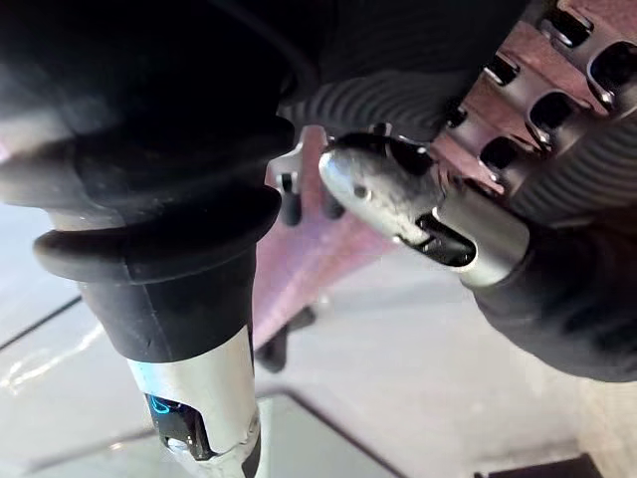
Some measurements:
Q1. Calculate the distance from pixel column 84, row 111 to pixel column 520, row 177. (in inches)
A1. approx. 6.3 in

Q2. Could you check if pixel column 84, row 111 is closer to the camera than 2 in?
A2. yes

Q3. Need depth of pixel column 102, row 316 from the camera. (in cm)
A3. approx. 7.2 cm

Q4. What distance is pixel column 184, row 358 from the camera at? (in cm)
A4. approx. 7.7 cm

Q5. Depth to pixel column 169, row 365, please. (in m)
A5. approx. 0.078 m

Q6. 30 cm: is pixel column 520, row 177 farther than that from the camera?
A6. no

